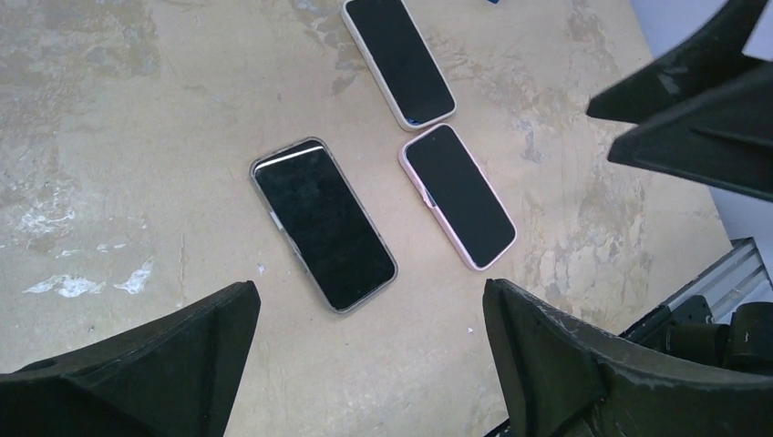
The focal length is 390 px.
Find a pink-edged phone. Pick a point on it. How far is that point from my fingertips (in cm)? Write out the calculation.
Where the fingertips would meet: at (371, 288), depth ≈ 14.8 cm
Pink-edged phone: at (438, 164), depth ≈ 40.2 cm
Ahead = object depth − fingertip depth = 40.2 − 14.8 = 25.4 cm
Right of the fingertips ≈ 5.5 cm
Down from the fingertips ≈ -8.4 cm
Distance = √(ahead² + right² + down²) = √(25.4² + 5.5² + (-8.4)²) = 27.3 cm
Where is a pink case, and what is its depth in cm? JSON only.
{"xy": [449, 231], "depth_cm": 39.5}
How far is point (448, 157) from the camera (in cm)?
40.9
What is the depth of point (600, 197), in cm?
51.6
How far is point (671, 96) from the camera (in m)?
0.254
